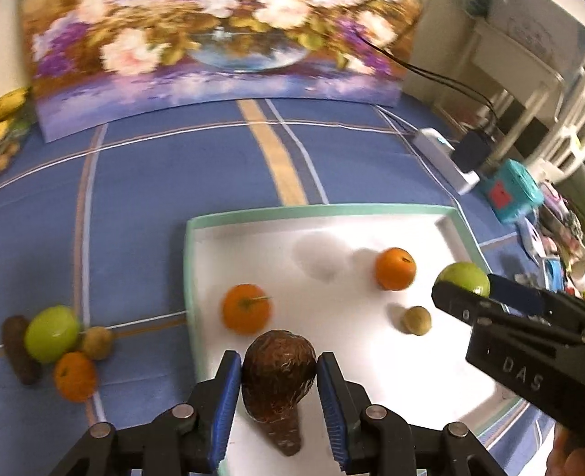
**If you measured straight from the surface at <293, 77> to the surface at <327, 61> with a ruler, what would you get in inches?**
2.4

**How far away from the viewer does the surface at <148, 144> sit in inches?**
11.3

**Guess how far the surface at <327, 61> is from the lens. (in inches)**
14.6

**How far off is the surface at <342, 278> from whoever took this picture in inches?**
9.4

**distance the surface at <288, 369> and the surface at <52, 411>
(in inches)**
7.8

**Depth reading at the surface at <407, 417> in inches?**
7.1

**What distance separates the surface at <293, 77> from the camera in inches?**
14.8

